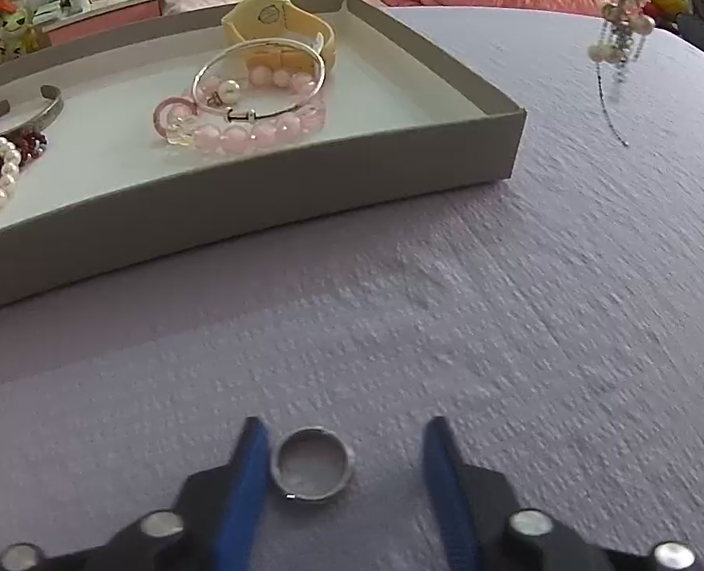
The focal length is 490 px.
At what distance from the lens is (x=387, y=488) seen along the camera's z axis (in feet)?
0.389

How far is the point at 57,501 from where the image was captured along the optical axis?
10.8 cm

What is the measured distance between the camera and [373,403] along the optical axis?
0.443 feet

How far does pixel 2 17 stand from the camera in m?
1.321

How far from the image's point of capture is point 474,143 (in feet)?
0.601

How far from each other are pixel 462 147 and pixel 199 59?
199 millimetres

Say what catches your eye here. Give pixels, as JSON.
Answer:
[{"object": "beaded pendant chain", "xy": [622, 24]}]

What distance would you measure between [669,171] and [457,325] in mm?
189

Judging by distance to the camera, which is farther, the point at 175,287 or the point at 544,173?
the point at 544,173

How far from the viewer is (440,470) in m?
0.100

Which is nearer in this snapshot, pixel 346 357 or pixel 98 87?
pixel 346 357

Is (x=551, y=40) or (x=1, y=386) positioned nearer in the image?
(x=1, y=386)

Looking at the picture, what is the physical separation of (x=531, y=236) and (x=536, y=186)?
38 millimetres

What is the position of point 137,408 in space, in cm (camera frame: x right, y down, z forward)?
(-6.2, 3.5, 13.0)

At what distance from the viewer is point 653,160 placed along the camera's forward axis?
0.794 ft

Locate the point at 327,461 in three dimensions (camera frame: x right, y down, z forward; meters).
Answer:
(-0.006, 0.046, 0.122)

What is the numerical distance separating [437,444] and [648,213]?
176 mm

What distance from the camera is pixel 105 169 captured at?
20.6 centimetres
